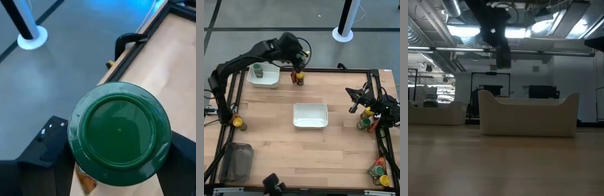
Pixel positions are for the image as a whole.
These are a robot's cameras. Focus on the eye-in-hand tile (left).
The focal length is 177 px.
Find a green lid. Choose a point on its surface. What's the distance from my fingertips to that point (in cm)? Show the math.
Where the fingertips would meet: at (108, 130), depth ~ 11.0 cm
Green lid: at (119, 132), depth ~ 7.0 cm
Ahead = object depth - fingertip depth = 7.0 - 11.0 = -4.0 cm
Right of the fingertips ~ 0.1 cm
Down from the fingertips ~ -0.6 cm
Distance = sqrt(ahead**2 + right**2 + down**2) = sqrt((-4.0)**2 + 0.1**2 + (-0.6)**2) = 4.0 cm
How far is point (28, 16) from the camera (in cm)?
141.6
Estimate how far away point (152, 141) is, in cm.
7.1
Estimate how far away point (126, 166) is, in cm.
6.8
